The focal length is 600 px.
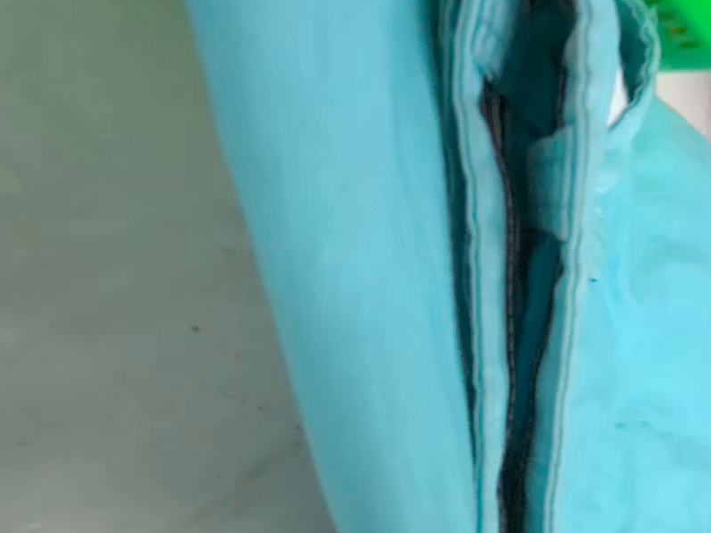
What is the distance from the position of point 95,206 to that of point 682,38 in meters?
0.133

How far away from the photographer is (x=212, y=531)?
153 mm

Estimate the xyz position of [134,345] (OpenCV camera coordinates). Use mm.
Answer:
(-49, 18, 142)

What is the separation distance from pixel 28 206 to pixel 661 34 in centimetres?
14.0

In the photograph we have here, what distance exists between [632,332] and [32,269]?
174 mm

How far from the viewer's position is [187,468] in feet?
0.490

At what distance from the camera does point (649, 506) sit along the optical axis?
20.3 centimetres

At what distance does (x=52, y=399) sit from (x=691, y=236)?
0.203 m

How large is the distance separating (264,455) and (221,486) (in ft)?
0.044

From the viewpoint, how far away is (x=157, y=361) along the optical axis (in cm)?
14.5

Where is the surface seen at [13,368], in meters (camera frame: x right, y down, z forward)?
(-0.068, 0.020, 0.129)

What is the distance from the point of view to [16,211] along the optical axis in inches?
5.11

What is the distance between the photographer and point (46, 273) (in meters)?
0.132

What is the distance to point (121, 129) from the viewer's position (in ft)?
0.463

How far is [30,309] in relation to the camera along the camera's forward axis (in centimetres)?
13.1

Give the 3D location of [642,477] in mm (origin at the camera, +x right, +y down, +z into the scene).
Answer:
(103, 71, 201)

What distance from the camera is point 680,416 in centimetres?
21.0
